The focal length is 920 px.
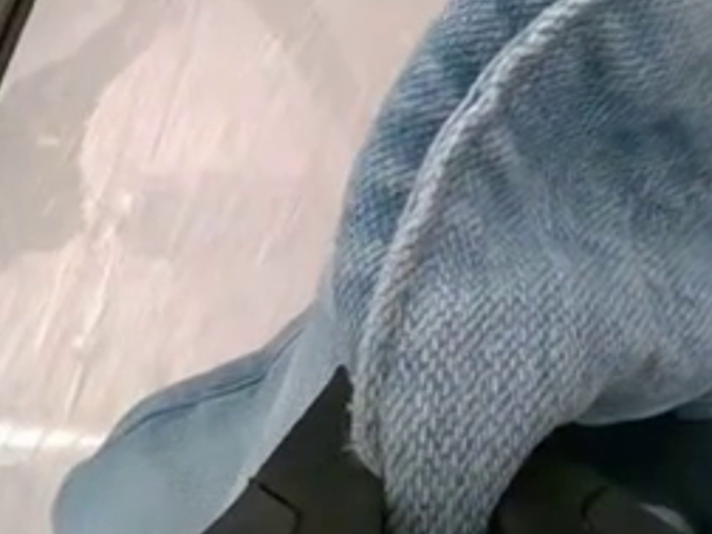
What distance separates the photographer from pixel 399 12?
416 mm

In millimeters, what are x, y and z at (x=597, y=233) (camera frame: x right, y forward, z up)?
(25, 96, 4)

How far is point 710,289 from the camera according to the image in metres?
0.105

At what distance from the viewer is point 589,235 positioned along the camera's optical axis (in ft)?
0.313

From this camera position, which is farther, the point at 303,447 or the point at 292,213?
the point at 292,213

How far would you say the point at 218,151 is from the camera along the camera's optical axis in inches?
16.52

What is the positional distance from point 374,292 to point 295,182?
0.312 m

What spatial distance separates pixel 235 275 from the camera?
0.385 meters

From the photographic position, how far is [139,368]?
38.1 centimetres

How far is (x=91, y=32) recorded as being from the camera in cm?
48.9

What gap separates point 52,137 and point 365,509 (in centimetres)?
43.3

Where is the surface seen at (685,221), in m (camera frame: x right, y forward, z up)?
(0.036, 0.103, 0.005)

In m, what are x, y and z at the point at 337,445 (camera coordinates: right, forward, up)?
(-0.002, 0.081, -0.016)

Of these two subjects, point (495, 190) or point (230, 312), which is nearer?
point (495, 190)

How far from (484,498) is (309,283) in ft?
0.979

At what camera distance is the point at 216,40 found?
45.2cm

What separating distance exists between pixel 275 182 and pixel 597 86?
31.3 cm

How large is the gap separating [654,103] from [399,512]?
0.166ft

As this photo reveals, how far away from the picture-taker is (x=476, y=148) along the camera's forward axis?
8.8 centimetres

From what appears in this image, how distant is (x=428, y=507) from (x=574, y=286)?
0.028 metres

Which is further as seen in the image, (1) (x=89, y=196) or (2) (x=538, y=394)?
(1) (x=89, y=196)
